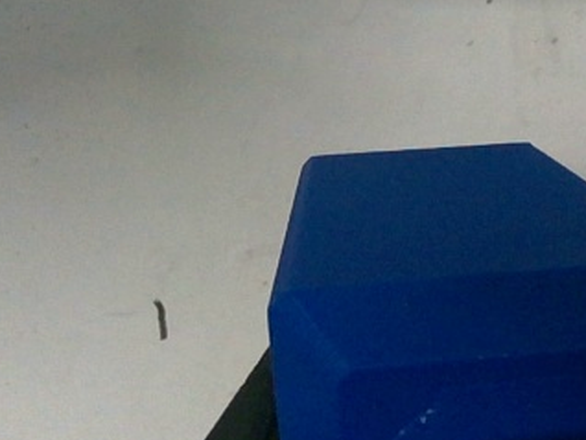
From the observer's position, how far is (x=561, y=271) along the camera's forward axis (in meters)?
0.070

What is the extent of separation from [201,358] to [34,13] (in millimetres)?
137

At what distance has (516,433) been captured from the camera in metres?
0.068

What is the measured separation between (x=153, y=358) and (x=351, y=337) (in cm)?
22.6

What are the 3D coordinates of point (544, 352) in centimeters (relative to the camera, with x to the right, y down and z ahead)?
(2.4, 1.2, 6.7)

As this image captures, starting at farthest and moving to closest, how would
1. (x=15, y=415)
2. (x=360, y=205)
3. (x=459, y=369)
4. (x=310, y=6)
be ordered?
(x=15, y=415), (x=310, y=6), (x=360, y=205), (x=459, y=369)

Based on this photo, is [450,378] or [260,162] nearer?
[450,378]

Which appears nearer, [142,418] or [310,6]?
[310,6]

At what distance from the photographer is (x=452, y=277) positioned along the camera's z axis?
71mm

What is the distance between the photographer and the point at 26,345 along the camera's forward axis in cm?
28.1

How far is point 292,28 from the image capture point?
0.864 feet

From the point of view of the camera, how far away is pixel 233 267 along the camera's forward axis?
280mm

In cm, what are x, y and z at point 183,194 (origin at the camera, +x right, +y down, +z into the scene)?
(-3.9, -1.0, 27.3)

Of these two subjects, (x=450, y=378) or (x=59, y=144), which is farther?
(x=59, y=144)

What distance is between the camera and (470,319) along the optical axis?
0.069 meters

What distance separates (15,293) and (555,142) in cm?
20.8

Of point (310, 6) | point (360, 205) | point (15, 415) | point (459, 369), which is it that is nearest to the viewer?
point (459, 369)

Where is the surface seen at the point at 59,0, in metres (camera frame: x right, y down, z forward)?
(-0.079, -0.075, 0.257)

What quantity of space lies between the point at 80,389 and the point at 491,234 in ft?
0.768

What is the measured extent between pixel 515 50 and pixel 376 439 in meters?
0.230

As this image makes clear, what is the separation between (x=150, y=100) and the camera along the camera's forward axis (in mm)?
266

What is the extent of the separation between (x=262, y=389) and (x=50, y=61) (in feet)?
0.679

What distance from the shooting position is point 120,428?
290 millimetres
